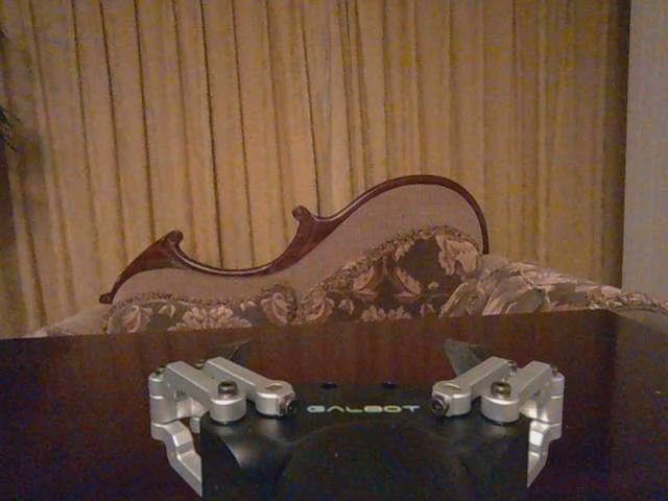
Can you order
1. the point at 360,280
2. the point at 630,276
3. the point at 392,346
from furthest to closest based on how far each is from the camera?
the point at 630,276 → the point at 360,280 → the point at 392,346

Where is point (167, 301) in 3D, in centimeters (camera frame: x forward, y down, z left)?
(156.0, 18.5, 62.0)

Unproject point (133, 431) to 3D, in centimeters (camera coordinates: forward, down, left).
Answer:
(35.3, 15.6, 17.1)

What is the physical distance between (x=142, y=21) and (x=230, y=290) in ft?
5.149

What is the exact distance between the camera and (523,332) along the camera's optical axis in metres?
0.557

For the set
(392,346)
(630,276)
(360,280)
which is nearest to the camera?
(392,346)

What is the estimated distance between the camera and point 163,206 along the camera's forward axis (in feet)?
7.467

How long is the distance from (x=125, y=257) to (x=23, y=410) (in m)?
2.096

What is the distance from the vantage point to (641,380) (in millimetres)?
409

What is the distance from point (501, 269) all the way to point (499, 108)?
120.2cm

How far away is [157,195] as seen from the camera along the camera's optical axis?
7.440 ft

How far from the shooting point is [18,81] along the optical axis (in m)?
2.171

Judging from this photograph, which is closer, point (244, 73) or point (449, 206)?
point (449, 206)

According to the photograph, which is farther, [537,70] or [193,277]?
[537,70]

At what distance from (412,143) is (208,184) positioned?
3.795 feet

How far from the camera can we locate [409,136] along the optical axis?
7.421 ft

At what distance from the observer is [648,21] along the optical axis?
1731 millimetres

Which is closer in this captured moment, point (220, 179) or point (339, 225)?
point (339, 225)

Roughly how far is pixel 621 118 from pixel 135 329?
8.735 feet

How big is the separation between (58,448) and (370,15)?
2.383m

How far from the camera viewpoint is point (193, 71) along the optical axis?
2180 millimetres

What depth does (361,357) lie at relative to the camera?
0.499 metres

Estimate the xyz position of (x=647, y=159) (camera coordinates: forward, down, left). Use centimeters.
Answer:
(177.4, -41.1, -139.6)
